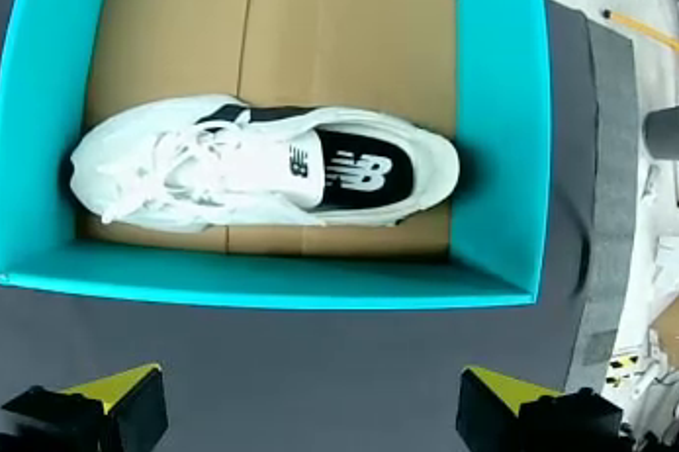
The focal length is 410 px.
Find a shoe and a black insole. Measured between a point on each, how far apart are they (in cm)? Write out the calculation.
Shoe: pixel (186, 163), depth ≈ 26.5 cm
Black insole: pixel (368, 171), depth ≈ 31.8 cm
Gap in the image plane ≈ 12.8 cm
Depth gap = 31.8 - 26.5 = 5.3 cm
Straight-line distance = √(gap in the image plane² + depth gap²) = √(12.8² + 5.3²) = 13.9 cm
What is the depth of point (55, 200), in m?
0.29
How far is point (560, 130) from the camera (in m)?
0.41
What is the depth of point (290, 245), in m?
0.36
